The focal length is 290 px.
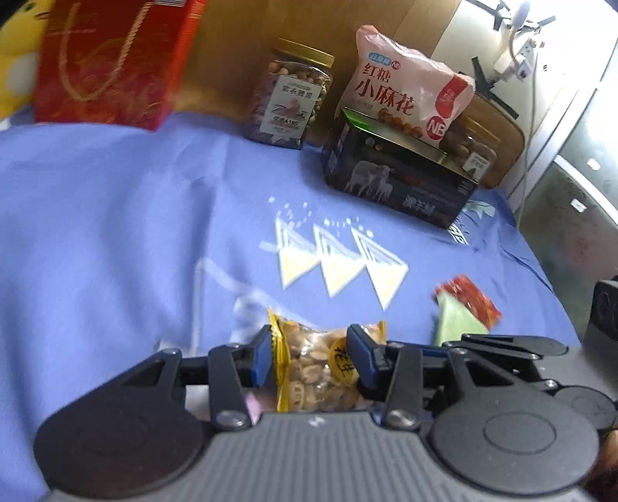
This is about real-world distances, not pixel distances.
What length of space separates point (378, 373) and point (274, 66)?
37.4 cm

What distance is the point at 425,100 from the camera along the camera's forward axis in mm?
389

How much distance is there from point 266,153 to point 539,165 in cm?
69.0

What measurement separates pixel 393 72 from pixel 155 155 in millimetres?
354

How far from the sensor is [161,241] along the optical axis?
176 mm

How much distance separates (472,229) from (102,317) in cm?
51.2

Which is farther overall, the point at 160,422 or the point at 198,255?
the point at 198,255

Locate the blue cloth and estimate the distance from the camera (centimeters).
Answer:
[115,232], 16.4 centimeters

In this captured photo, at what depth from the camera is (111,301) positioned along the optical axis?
13.4cm

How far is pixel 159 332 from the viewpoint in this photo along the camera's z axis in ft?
0.450

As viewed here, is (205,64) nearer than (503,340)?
No

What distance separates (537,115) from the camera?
1.666ft

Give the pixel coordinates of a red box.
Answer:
(107, 58)

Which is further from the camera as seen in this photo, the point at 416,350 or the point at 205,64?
the point at 205,64

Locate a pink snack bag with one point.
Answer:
(405, 93)

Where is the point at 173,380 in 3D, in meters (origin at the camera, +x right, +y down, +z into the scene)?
(-0.042, 0.034, 0.073)

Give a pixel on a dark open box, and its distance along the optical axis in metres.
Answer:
(398, 178), 0.336 metres

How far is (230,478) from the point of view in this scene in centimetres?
3.9

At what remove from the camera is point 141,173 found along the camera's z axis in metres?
0.214

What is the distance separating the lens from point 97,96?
22.7 cm

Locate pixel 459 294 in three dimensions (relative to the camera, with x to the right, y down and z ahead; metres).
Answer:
(0.147, 0.030, 0.270)
